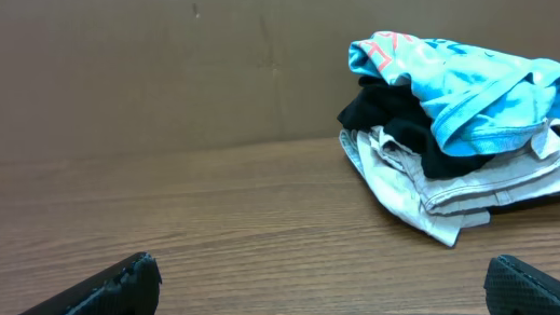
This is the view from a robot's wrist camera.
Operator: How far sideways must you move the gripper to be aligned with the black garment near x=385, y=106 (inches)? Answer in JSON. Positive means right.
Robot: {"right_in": 3.0}
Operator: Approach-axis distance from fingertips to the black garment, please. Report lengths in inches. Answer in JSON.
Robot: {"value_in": 13.4}
